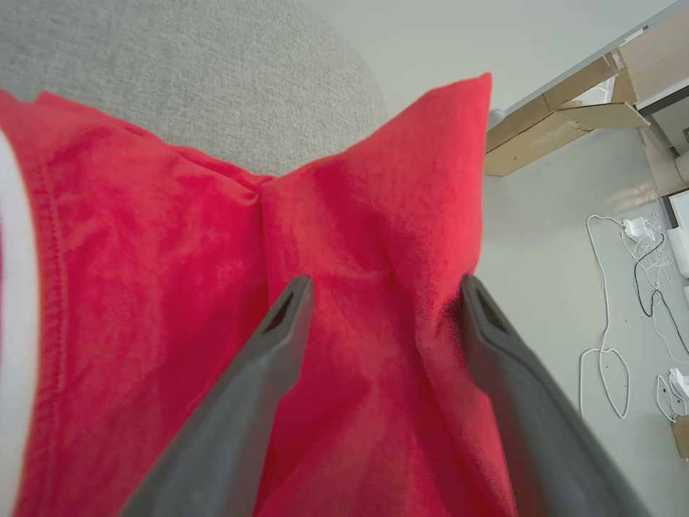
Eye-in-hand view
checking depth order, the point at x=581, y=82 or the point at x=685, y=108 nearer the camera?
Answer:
The point at x=581, y=82.
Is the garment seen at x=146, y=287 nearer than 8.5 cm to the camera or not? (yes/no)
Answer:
No.
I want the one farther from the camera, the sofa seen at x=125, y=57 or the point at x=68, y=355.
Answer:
The sofa seen at x=125, y=57.
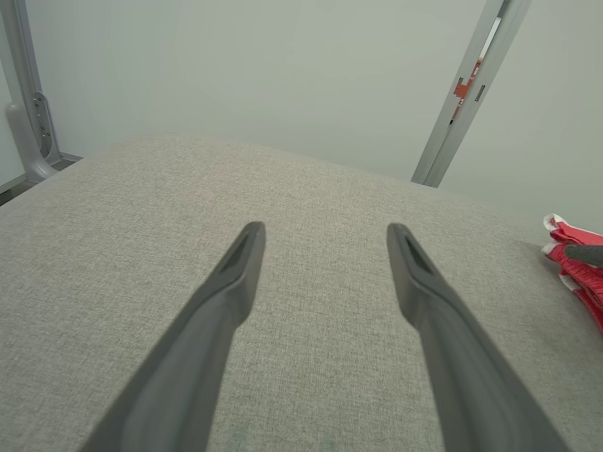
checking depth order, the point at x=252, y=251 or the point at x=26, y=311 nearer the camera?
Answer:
The point at x=252, y=251.
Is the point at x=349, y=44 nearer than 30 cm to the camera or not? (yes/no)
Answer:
No.
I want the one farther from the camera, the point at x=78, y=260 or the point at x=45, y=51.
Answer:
The point at x=45, y=51.
